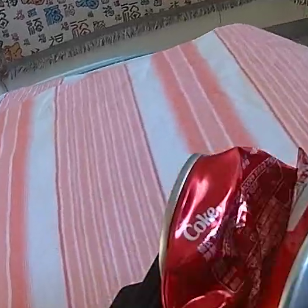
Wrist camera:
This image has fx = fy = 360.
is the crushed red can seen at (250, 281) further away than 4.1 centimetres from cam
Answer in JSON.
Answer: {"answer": true}
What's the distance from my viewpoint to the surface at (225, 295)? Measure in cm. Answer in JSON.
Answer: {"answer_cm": 8.6}
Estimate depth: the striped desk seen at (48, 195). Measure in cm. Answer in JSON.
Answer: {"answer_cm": 27.9}
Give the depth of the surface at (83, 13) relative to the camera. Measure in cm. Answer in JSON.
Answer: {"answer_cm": 89.5}
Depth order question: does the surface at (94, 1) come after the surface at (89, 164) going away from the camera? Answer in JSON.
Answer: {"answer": true}
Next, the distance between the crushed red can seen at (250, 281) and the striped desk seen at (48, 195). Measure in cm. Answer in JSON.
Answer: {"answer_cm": 22.2}
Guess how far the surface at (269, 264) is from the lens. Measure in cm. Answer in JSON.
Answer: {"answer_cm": 8.4}
